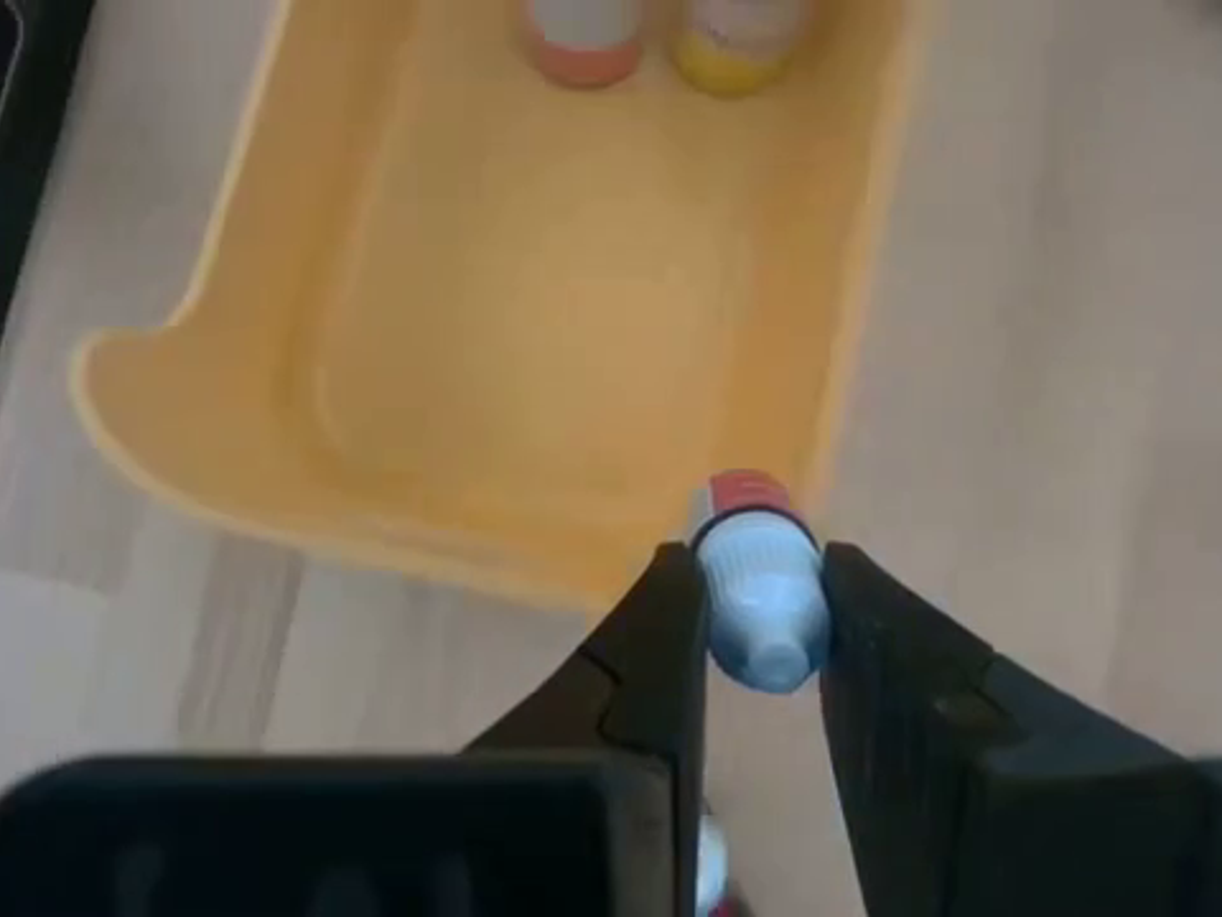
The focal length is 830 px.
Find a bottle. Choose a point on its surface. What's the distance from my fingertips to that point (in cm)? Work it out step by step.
Where the fingertips would meet: pixel (751, 600), depth: about 10.9 cm
Bottle: pixel (584, 42), depth: about 22.0 cm
Forward = object depth - fingertip depth = 22.0 - 10.9 = 11.1 cm
Right of the fingertips: about -3.4 cm
Down from the fingertips: about -13.0 cm
Straight-line distance = sqrt(forward^2 + right^2 + down^2) = sqrt(11.1^2 + (-3.4)^2 + (-13.0)^2) = 17.4 cm
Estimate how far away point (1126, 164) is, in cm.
25.3
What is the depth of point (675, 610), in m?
0.09
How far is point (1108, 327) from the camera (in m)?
0.25
